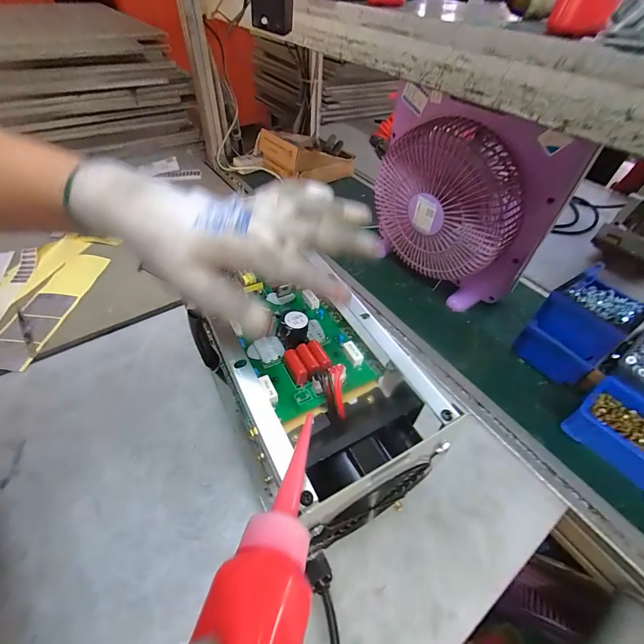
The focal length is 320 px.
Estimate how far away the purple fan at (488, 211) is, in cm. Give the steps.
Edges: (398, 88), (598, 153)
Physical size ≈ 37.4 cm
Size in the image = √((598 − 398)² + (153 − 88)²) = 210 px
Depth = focal length × physical size ÷ size in the image = 320 × 37.4 ÷ 210 = 57.0 cm
